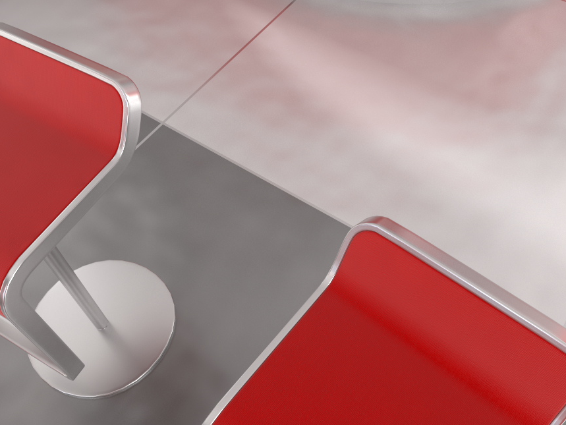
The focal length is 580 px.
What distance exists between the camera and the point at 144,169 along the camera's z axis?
2038mm

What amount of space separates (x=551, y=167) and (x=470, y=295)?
1369 millimetres

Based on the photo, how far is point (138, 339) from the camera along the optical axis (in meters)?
1.68

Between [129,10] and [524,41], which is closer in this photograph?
[524,41]

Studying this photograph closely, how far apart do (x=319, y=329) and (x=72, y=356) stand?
2.05ft

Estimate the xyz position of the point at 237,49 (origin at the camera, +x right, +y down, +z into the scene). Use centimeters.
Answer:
(-18, -66, 236)

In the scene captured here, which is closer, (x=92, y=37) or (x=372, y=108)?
(x=372, y=108)

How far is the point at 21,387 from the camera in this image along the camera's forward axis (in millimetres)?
1629

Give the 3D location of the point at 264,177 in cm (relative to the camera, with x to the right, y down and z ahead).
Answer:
(-6, -12, 200)

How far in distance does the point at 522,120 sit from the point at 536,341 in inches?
59.7

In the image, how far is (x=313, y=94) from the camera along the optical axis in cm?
221

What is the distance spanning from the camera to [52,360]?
1.20m

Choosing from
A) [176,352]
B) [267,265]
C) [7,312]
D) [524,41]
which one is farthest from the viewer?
[524,41]

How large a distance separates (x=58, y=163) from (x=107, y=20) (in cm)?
159

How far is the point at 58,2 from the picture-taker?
2.56 meters

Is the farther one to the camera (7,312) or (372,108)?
(372,108)

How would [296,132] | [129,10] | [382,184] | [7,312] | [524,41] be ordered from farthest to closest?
[129,10]
[524,41]
[296,132]
[382,184]
[7,312]

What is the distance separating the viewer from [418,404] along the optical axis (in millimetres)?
838

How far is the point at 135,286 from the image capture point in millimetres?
1776

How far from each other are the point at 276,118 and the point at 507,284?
0.99 metres

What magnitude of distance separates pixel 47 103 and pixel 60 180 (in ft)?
0.59

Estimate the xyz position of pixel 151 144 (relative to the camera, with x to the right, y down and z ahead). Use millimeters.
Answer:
(-467, -242, 2099)

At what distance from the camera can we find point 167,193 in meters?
1.98
